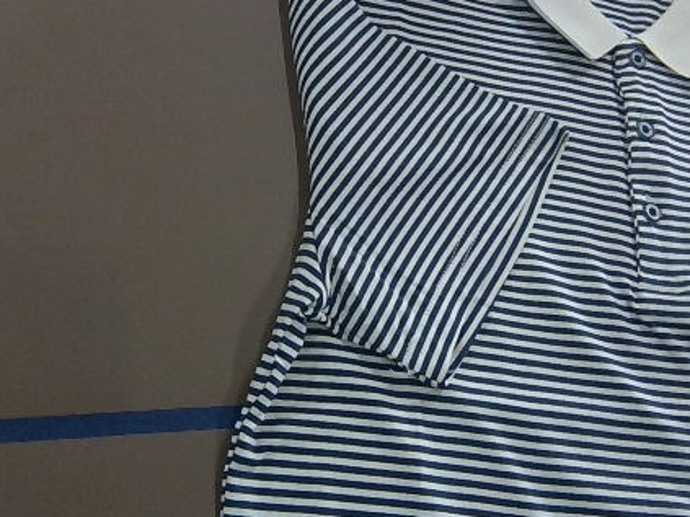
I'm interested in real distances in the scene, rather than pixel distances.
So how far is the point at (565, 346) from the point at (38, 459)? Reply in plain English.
Best guess: 9.8 inches.
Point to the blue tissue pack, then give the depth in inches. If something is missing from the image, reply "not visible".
not visible
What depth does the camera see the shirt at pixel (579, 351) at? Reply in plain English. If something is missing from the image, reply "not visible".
Around 14.9 inches.
